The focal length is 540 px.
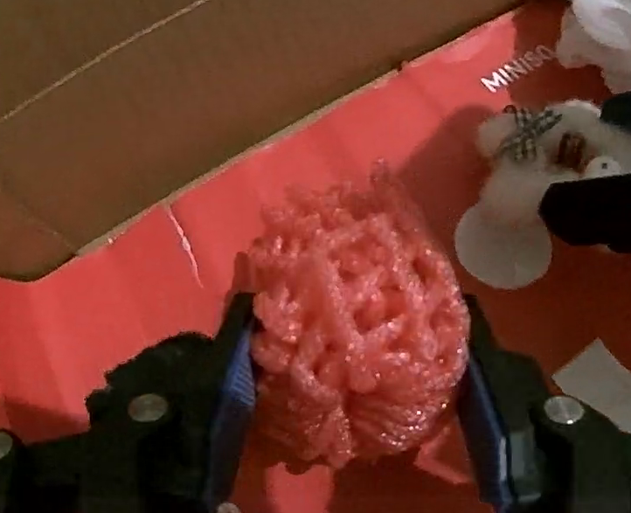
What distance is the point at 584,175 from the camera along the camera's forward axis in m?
0.137

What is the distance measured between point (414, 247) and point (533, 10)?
0.149m

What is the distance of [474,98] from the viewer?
183 millimetres

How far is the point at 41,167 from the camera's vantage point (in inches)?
5.74

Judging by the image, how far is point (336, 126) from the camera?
0.614ft

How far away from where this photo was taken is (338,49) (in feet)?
0.553

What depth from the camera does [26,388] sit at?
0.508 feet

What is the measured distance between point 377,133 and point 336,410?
0.379ft

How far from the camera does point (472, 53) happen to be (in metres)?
0.190

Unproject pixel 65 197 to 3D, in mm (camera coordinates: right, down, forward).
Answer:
(-82, -17, 161)

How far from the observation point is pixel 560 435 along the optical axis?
0.073m

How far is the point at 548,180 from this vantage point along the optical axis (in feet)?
0.454

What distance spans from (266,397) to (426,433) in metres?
0.032

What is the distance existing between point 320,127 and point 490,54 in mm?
73

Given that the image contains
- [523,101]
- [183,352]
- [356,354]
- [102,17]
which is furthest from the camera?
[523,101]

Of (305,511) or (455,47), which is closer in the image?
(305,511)

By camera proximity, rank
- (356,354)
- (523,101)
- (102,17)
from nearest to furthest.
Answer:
(356,354)
(102,17)
(523,101)

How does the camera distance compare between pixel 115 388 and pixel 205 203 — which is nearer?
pixel 115 388

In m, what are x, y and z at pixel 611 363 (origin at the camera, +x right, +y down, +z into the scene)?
(0.086, 0.035, 0.140)

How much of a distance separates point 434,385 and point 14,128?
125mm

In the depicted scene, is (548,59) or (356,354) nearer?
(356,354)

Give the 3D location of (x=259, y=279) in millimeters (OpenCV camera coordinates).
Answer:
(-12, 5, 114)
